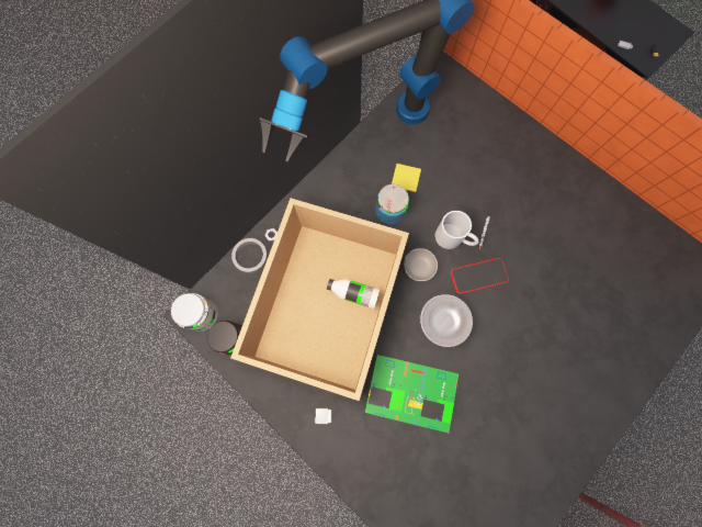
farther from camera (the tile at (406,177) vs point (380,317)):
The tile at (406,177).
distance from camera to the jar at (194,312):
104 cm.
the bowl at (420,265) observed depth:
117 cm.
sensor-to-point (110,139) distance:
104 cm.
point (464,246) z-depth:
118 cm.
